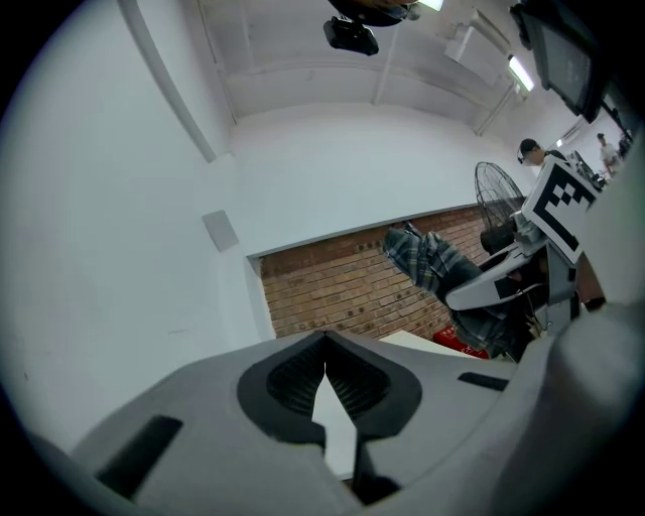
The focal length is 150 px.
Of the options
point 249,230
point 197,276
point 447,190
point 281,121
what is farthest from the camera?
point 281,121

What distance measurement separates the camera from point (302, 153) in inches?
42.83

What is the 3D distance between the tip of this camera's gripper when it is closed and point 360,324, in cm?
95.5

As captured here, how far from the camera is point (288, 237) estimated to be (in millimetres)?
917

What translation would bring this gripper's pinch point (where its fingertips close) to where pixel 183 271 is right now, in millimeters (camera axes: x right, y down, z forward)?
(-593, 7, 398)

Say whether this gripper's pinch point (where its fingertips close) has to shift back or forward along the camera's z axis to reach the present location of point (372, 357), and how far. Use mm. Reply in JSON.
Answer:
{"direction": "back", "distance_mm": 41}

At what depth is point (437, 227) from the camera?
1.16 meters

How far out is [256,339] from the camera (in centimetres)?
71.8

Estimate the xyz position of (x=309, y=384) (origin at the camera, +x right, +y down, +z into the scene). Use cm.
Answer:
(-0.9, 8.4, 8.3)

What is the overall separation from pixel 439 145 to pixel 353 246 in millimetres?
1703

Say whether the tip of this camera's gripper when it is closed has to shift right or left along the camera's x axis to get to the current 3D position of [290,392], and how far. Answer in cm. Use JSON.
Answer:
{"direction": "left", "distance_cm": 2.6}

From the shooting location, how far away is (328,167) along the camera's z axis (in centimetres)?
105.6

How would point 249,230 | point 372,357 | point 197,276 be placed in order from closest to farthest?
1. point 372,357
2. point 197,276
3. point 249,230

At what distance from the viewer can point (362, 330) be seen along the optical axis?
36.92 inches

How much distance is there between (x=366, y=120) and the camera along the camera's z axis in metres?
1.28

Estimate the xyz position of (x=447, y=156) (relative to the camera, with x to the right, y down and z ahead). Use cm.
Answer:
(140.7, -113.7, 123.5)

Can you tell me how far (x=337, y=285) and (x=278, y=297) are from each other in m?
0.40

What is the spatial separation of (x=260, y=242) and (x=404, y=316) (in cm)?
109.6

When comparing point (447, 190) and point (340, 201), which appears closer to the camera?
point (340, 201)

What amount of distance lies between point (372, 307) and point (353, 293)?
0.17 m

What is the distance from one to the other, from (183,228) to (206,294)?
33.1 centimetres

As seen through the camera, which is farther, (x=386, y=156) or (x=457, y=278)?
(x=386, y=156)

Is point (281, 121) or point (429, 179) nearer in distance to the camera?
point (429, 179)

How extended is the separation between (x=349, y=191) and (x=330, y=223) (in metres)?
0.28

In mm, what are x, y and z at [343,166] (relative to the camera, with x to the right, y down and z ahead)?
(155, -700, 1067)

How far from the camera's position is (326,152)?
110.1 centimetres

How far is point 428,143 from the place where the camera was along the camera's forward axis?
4.141ft
